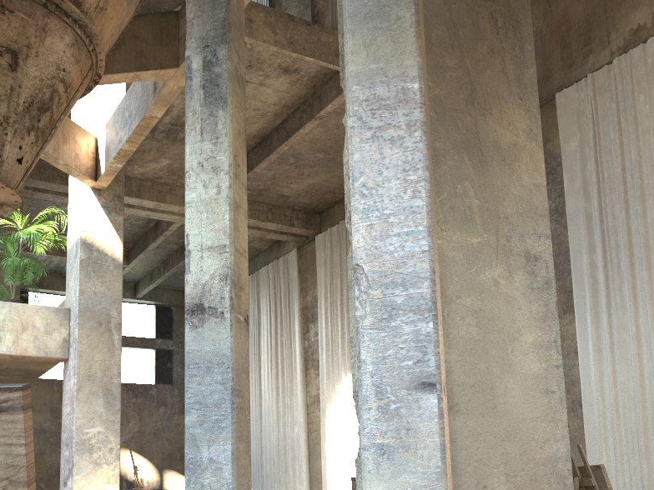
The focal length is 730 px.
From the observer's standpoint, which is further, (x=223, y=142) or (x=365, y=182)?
(x=223, y=142)

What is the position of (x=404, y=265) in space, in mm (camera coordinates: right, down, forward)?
(307, 84, 2956)

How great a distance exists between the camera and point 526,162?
15.3 feet

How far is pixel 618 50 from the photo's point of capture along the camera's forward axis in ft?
45.1

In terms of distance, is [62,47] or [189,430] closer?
[189,430]

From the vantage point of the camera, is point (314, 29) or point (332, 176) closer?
point (314, 29)

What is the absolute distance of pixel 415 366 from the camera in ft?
9.25

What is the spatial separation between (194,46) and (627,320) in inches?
381

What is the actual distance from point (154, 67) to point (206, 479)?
4.92 meters

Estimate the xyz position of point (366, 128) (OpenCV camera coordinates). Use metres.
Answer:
(0.16, -0.48, 3.18)

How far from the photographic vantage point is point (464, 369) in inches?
153

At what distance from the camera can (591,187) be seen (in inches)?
529

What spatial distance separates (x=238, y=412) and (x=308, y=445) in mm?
16719

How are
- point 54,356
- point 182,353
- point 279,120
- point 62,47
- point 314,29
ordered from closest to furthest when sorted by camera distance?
point 62,47, point 54,356, point 314,29, point 279,120, point 182,353

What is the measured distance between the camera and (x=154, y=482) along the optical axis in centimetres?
2596

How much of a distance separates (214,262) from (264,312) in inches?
752

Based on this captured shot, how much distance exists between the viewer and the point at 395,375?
2824 millimetres

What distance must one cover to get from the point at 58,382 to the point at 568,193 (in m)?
18.9

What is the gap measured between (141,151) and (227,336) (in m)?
13.9

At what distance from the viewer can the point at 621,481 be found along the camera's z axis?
11708 millimetres

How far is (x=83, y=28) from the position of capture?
5737 millimetres

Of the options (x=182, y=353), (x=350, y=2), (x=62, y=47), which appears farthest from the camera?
(x=182, y=353)

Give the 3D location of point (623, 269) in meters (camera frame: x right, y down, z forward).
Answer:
(5.00, 0.43, 12.62)
